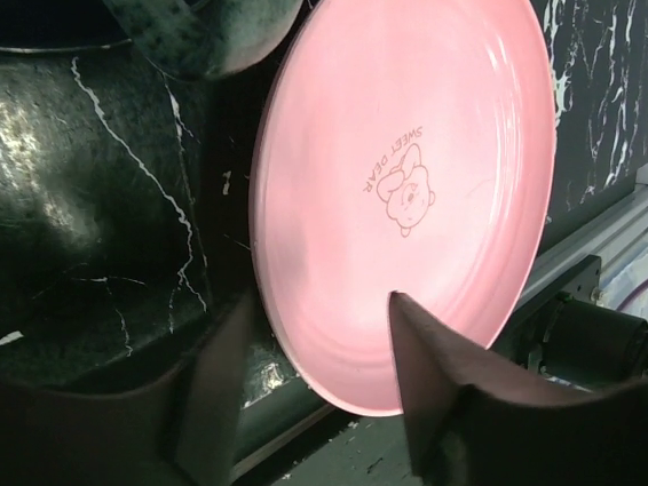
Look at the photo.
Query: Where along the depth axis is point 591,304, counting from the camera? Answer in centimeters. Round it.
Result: Maybe 33 cm.
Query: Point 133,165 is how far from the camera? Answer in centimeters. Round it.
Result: Point 133,165 sits about 13 cm away.
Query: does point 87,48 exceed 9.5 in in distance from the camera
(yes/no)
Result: No
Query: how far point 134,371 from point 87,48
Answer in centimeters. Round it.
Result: I'd say 9 cm.
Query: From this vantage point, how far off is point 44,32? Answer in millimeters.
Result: 110 mm or so.
